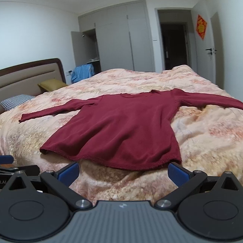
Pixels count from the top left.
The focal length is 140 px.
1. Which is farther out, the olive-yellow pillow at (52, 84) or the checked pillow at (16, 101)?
The olive-yellow pillow.
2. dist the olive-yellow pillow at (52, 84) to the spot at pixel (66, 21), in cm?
185.7cm.
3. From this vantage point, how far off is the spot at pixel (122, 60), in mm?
2954mm.
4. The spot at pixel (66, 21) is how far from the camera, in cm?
242.3cm.
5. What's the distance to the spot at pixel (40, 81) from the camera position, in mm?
1839mm.
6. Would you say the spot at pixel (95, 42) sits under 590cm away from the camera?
Yep.
